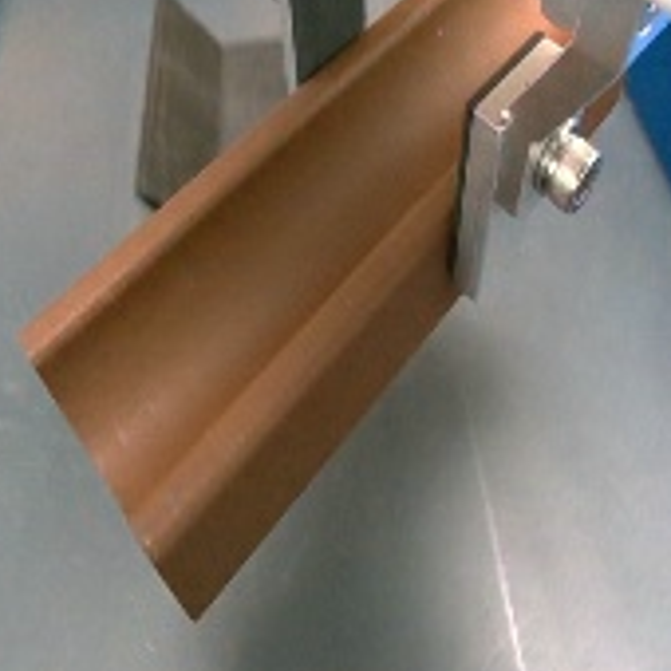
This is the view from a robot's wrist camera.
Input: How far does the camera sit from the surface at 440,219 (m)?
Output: 0.127 m.
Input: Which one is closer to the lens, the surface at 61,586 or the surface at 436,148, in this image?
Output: The surface at 436,148.
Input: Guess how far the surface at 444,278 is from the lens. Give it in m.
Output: 0.140 m.
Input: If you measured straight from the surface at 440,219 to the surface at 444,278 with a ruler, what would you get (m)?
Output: 0.016 m.
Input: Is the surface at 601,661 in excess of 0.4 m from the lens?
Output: No.
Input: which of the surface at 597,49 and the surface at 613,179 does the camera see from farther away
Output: The surface at 613,179.
